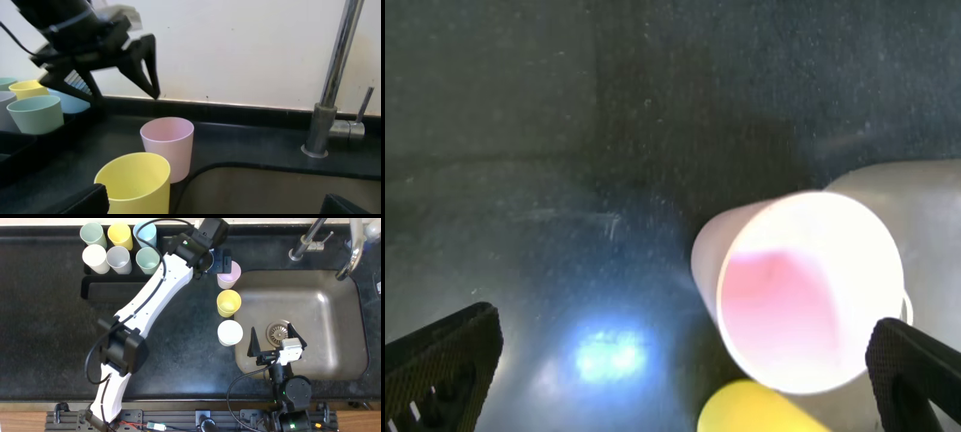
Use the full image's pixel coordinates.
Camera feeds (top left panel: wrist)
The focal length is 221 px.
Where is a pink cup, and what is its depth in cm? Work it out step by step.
Location: (167, 148)
Edges: (145, 150), (192, 150)
Span in pixels = 192 − 145 = 47 px
True span ≈ 6.3 cm
Depth = focal length × true span / span in pixels = 221 × 6.3 / 47 = 29.6 cm
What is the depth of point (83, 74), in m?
0.248
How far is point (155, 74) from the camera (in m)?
0.290
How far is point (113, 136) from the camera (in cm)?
44.7
